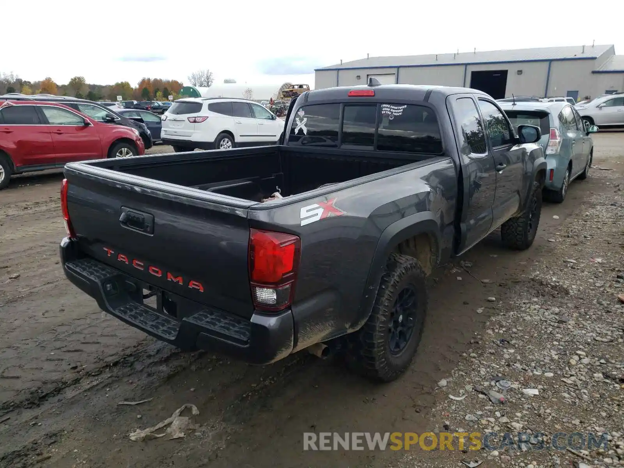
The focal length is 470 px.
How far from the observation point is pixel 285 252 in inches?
87.5

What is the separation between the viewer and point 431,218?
10.8ft

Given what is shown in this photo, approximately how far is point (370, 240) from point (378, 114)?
179 centimetres

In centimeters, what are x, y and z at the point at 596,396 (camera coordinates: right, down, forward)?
(190, 108, 312)

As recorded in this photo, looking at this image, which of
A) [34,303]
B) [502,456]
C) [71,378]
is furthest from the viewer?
[34,303]

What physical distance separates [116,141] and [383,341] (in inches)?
399

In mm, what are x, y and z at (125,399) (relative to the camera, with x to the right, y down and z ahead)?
(-1216, 1079, 3053)

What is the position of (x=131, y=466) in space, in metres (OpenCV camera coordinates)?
(-0.97, 1.25, 2.51)

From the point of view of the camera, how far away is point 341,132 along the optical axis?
14.2ft

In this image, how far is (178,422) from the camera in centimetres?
284

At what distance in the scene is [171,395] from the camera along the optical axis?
3.10 m

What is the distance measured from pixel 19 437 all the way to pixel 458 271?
4.39 m

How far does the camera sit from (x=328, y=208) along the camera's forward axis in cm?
248

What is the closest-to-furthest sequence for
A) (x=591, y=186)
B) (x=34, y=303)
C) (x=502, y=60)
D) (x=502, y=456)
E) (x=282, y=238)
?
1. (x=282, y=238)
2. (x=502, y=456)
3. (x=34, y=303)
4. (x=591, y=186)
5. (x=502, y=60)

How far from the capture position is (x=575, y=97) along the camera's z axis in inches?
1503

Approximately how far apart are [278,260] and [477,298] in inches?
122

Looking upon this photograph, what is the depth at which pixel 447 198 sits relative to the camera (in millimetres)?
3596

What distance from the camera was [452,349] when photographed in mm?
3711

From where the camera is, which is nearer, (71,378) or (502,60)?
(71,378)

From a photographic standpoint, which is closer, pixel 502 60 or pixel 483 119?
pixel 483 119

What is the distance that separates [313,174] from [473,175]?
1.51 metres

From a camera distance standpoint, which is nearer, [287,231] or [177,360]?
[287,231]

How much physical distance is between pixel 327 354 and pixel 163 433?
106 centimetres
